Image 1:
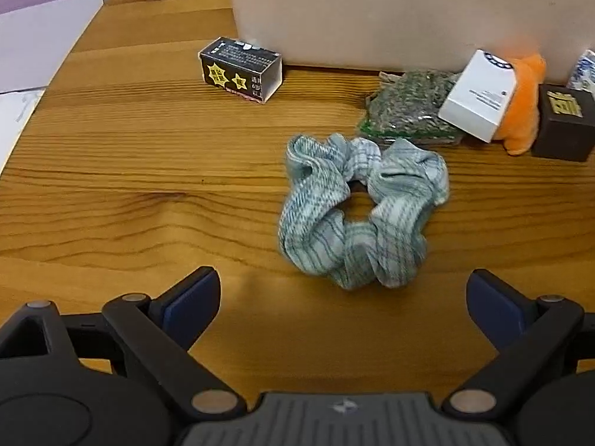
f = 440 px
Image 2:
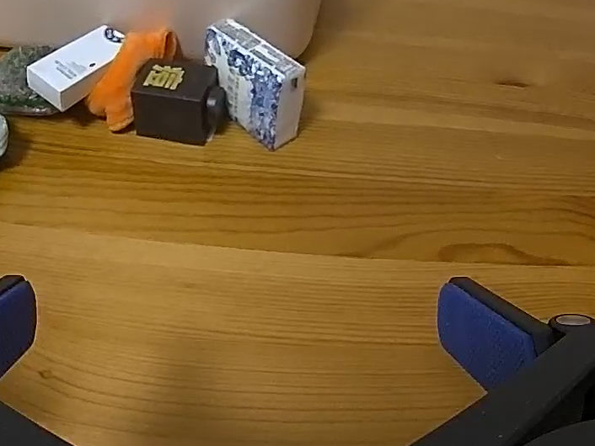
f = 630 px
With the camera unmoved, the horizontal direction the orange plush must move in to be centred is right.
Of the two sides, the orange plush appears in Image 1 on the right.
